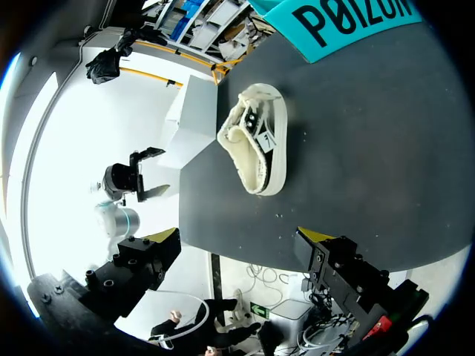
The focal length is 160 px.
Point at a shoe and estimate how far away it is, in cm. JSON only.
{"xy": [253, 133], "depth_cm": 26.0}
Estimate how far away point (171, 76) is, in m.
1.71
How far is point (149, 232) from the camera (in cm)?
132.2
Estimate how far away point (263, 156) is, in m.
0.26
